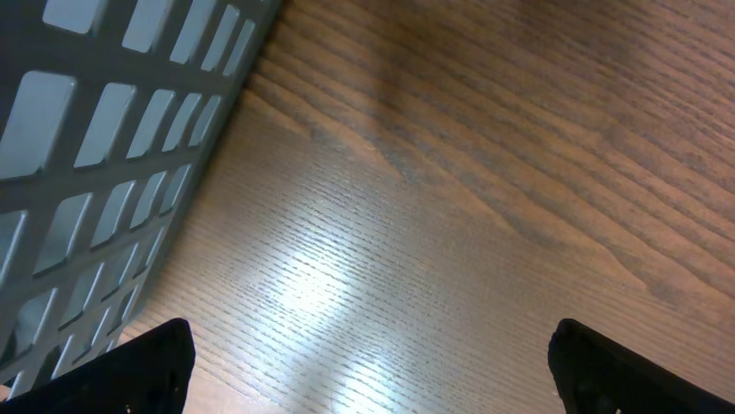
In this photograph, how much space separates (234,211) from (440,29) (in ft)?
0.529

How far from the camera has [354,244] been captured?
0.755ft

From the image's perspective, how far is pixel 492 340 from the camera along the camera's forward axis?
0.766ft

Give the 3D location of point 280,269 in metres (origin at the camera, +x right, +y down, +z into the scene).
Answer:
(-0.057, 0.039, 0.237)

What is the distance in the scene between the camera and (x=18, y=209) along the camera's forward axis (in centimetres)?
9.0

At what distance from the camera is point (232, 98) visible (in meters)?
0.205

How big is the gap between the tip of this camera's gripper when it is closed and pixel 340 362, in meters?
0.166

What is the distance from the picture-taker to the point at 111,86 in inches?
3.89

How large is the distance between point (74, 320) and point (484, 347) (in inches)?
8.41

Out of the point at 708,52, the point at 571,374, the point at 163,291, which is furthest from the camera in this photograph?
the point at 163,291

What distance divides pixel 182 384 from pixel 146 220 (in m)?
0.099

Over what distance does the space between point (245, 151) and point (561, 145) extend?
0.184 meters

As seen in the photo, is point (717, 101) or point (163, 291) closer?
point (717, 101)

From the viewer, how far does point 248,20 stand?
0.158 metres

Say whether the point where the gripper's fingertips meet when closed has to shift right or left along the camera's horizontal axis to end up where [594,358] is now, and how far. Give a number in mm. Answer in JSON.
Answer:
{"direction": "right", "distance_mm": 47}

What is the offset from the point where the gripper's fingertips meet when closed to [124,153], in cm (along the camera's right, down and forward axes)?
(-7.9, -5.1, 2.5)

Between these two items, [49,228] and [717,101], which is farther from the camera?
[717,101]

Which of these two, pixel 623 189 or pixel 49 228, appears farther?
pixel 623 189

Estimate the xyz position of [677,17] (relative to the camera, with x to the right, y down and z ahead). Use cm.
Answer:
(16.1, -9.9, 19.3)

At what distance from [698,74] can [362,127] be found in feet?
0.599

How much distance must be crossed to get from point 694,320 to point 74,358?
13.00 inches

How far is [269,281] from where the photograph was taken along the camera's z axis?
239mm

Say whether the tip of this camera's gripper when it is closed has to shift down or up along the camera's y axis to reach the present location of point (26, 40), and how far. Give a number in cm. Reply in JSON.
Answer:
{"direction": "up", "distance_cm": 6.6}

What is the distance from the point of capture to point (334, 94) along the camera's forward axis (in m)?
0.215

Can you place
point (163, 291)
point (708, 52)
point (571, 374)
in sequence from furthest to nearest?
point (163, 291), point (708, 52), point (571, 374)

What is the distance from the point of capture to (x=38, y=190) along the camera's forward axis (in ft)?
0.304

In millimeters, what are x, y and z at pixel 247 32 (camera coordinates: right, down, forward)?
(-54, -77, 163)
